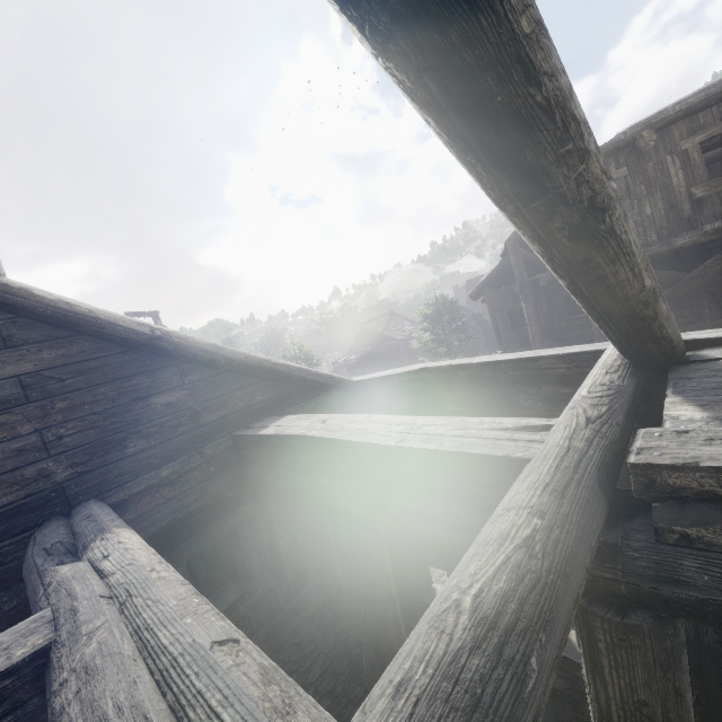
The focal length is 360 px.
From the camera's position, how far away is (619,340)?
2783mm

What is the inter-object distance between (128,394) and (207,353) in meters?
1.04

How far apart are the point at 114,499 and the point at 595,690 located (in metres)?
4.48

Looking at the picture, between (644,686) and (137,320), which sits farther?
(137,320)

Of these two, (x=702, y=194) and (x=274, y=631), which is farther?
(x=702, y=194)

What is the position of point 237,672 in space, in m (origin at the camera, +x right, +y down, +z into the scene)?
(-0.41, 1.03, 1.19)

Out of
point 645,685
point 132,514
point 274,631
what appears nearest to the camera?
point 645,685

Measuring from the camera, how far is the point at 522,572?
1.28 metres

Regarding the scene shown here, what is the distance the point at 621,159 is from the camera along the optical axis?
940 cm

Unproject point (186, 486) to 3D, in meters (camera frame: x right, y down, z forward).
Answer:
(-2.16, 1.56, 4.48)

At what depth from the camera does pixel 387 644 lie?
149 inches

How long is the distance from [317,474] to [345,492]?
1.39 feet

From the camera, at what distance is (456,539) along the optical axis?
8.25 feet

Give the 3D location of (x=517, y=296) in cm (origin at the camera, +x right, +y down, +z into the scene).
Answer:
(713, -296, 1647)

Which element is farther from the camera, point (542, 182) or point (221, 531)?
point (221, 531)

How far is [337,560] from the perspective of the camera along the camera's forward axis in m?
3.72

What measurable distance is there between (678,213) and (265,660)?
12.1m

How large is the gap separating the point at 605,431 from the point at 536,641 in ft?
4.84

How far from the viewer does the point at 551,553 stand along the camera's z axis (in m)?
1.38

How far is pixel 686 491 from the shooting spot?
1.60m

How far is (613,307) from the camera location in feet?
7.71

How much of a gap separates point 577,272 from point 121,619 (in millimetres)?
2899

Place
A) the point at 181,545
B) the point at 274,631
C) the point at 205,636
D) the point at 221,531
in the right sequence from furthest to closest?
the point at 274,631
the point at 221,531
the point at 181,545
the point at 205,636
